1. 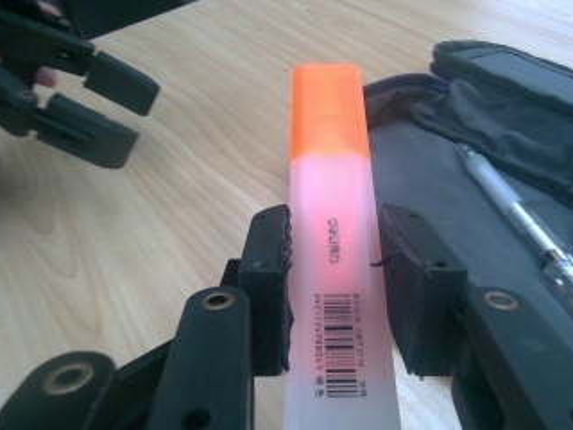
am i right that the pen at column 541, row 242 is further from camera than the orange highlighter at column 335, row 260 Yes
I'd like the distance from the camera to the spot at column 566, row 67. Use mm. 276 millimeters
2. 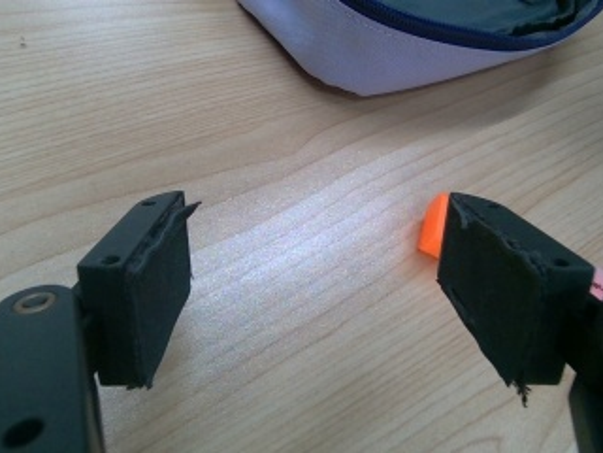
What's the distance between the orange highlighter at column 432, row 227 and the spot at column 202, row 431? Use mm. 100 millimeters
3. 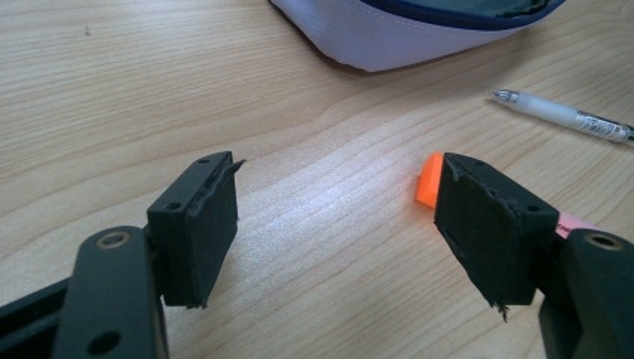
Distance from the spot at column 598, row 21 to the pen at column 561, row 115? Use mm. 176 millimeters
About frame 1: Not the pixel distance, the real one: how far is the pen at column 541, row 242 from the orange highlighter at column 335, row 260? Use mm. 150 millimeters
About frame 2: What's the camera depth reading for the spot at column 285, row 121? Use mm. 172 millimeters
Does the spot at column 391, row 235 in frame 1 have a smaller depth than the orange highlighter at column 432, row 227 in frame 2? Yes
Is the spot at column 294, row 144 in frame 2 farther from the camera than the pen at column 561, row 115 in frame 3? No
